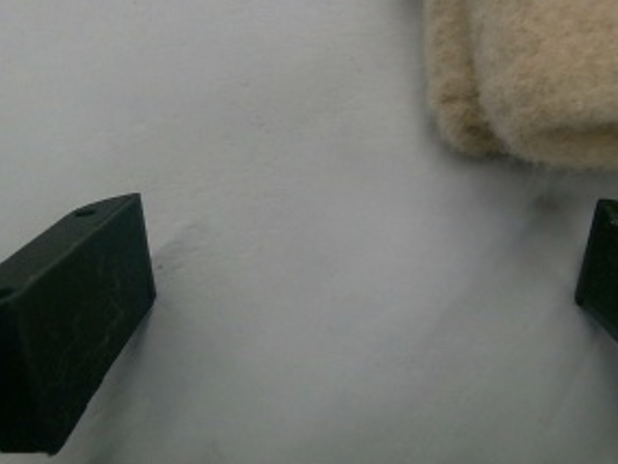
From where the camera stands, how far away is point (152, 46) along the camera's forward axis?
12.9 cm

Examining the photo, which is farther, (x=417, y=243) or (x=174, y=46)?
(x=174, y=46)

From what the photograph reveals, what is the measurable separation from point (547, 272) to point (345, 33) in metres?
0.08

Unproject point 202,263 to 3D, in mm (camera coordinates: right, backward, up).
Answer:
(-23, -104, -7)

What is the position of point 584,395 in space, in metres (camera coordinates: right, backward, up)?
(0.055, -0.090, -0.033)

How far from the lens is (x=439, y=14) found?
0.364ft

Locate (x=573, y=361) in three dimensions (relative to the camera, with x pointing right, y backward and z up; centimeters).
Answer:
(5.4, -9.3, -2.6)

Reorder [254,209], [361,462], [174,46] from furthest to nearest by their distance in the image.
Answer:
1. [174,46]
2. [254,209]
3. [361,462]

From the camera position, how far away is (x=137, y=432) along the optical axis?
0.09 meters

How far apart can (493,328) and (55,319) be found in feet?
0.26

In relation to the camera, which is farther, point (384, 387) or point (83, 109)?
point (83, 109)

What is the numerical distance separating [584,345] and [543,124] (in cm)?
4.7

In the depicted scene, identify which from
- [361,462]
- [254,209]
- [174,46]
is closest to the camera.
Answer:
[361,462]

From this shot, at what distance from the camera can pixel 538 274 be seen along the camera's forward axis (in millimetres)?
100

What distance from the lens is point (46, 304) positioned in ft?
0.21

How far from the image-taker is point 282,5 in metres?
0.14

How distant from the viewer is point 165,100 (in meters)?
0.12

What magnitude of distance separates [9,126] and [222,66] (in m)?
0.06

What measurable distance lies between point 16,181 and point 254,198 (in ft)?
0.19

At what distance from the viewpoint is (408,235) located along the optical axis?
10.5 centimetres

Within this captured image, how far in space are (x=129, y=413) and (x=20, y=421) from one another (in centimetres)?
3.0

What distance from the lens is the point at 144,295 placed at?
3.72 inches

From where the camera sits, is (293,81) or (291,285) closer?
(291,285)
